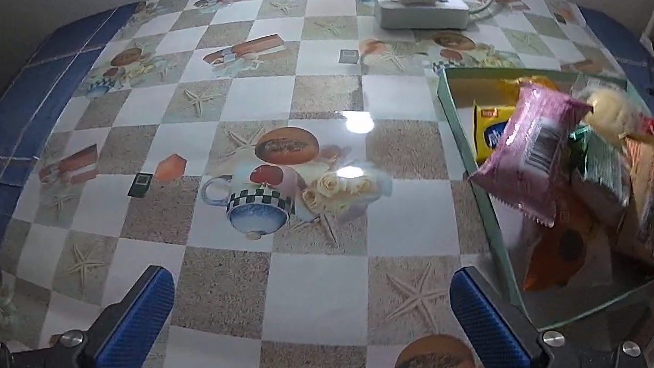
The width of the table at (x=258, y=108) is 7 cm.
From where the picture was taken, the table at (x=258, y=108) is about 30 cm away.
